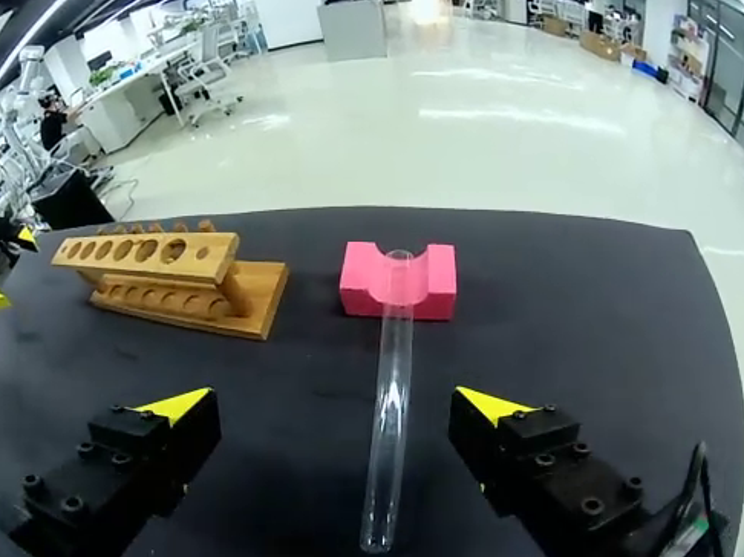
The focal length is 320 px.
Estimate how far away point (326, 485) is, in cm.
17.4
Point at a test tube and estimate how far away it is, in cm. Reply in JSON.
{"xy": [388, 442], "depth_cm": 18.5}
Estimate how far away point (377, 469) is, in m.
0.176
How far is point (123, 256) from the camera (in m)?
0.218
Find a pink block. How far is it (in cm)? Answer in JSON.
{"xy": [432, 279], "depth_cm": 20.9}
